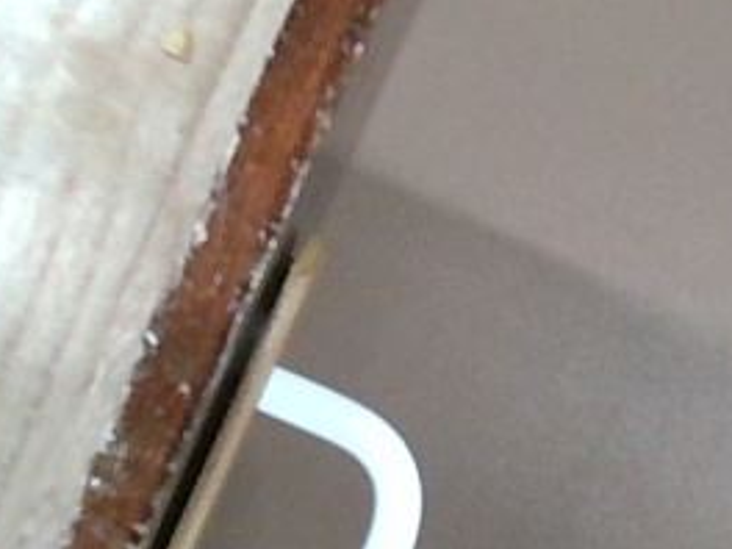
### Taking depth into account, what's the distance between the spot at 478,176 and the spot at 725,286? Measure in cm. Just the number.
8

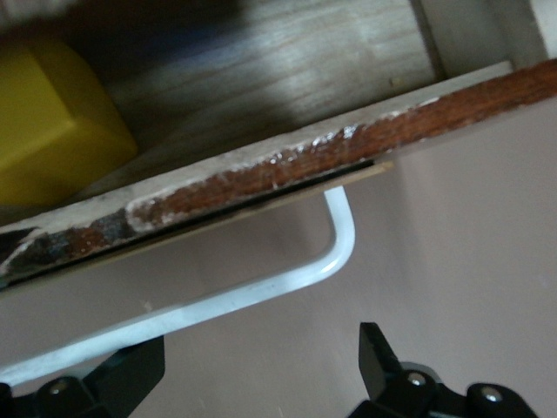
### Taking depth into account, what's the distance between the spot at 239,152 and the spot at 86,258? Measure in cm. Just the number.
7

